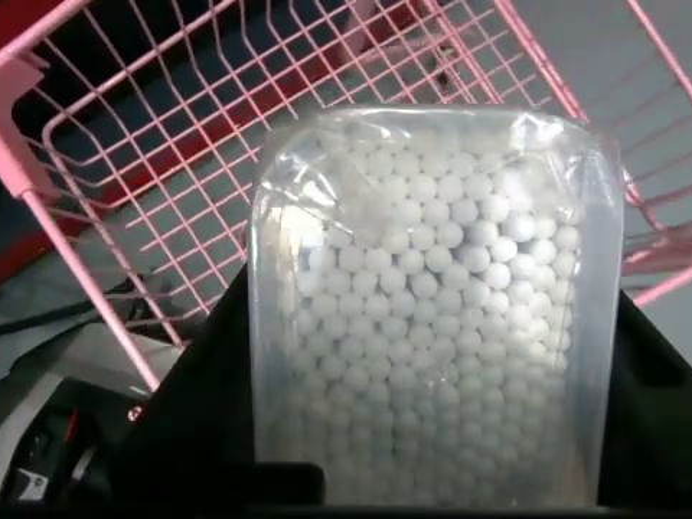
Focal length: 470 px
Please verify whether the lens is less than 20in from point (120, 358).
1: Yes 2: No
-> 2: No
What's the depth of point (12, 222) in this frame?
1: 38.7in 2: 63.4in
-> 1: 38.7in
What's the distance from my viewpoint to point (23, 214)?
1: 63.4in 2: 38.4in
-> 2: 38.4in
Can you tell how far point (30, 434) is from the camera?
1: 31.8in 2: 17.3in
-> 1: 31.8in
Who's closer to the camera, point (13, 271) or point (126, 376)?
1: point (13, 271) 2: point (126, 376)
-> 2: point (126, 376)
